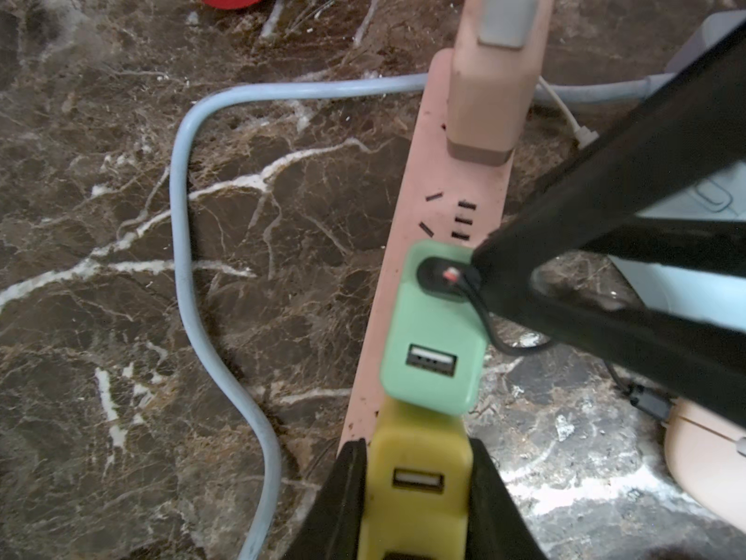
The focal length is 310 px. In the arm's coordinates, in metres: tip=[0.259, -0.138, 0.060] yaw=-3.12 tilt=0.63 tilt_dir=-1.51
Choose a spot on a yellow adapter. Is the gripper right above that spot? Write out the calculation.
Yellow adapter: pixel (414, 514)
Going straight down, the gripper lands at: (410, 457)
Gap right in the picture ~ 0.002 m
Gap up in the picture ~ -0.004 m
Picture right, in the arm's axes = (cos(yaw), sin(yaw)) = (cos(-3.12), sin(-3.12)) = (-1.000, -0.022)
Picture up, in the arm's axes = (-sin(yaw), cos(yaw)) = (0.022, -1.000)
Move = gap right * picture right + gap up * picture up = 0.002 * (-1.000, -0.022) + (-0.004) * (0.022, -1.000) = (-0.002, 0.004) m
New position = tip + move = (0.259, -0.138) + (-0.002, 0.004) = (0.257, -0.134) m
Length of the move = sqrt((-0.002)**2 + 0.004**2) = 0.004 m
Lined up (within 0.02 m)? 0.004 < 0.02, so yes
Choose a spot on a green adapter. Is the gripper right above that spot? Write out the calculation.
Green adapter: pixel (431, 339)
Going straight down, the gripper lands at: (410, 457)
Gap right in the picture ~ 0.007 m
Gap up in the picture ~ 0.034 m
Picture right, in the arm's axes = (cos(yaw), sin(yaw)) = (cos(-3.12), sin(-3.12)) = (-1.000, -0.022)
Picture up, in the arm's axes = (-sin(yaw), cos(yaw)) = (0.022, -1.000)
Move = gap right * picture right + gap up * picture up = 0.007 * (-1.000, -0.022) + 0.034 * (0.022, -1.000) = (-0.006, -0.034) m
New position = tip + move = (0.259, -0.138) + (-0.006, -0.034) = (0.253, -0.172) m
Length of the move = sqrt((-0.006)**2 + (-0.034)**2) = 0.035 m
Lined up (within 0.02 m)? 0.035 >= 0.02, so no
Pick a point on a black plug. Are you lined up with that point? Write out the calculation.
Black plug: pixel (440, 283)
Going straight down, the gripper lands at: (410, 457)
Gap right in the picture ~ 0.009 m
Gap up in the picture ~ 0.047 m
Picture right, in the arm's axes = (cos(yaw), sin(yaw)) = (cos(-3.12), sin(-3.12)) = (-1.000, -0.022)
Picture up, in the arm's axes = (-sin(yaw), cos(yaw)) = (0.022, -1.000)
Move = gap right * picture right + gap up * picture up = 0.009 * (-1.000, -0.022) + 0.047 * (0.022, -1.000) = (-0.008, -0.047) m
New position = tip + move = (0.259, -0.138) + (-0.008, -0.047) = (0.251, -0.185) m
Length of the move = sqrt((-0.008)**2 + (-0.047)**2) = 0.048 m
Lined up (within 0.02 m)? 0.048 >= 0.02, so no
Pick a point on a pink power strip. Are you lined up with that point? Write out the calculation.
Pink power strip: pixel (455, 208)
Going straight down, the gripper lands at: (410, 457)
Gap right in the picture ~ 0.019 m
Gap up in the picture ~ 0.084 m
Picture right, in the arm's axes = (cos(yaw), sin(yaw)) = (cos(-3.12), sin(-3.12)) = (-1.000, -0.022)
Picture up, in the arm's axes = (-sin(yaw), cos(yaw)) = (0.022, -1.000)
Move = gap right * picture right + gap up * picture up = 0.019 * (-1.000, -0.022) + 0.084 * (0.022, -1.000) = (-0.017, -0.084) m
New position = tip + move = (0.259, -0.138) + (-0.017, -0.084) = (0.242, -0.222) m
Length of the move = sqrt((-0.017)**2 + (-0.084)**2) = 0.086 m
Lined up (within 0.02 m)? 0.086 >= 0.02, so no
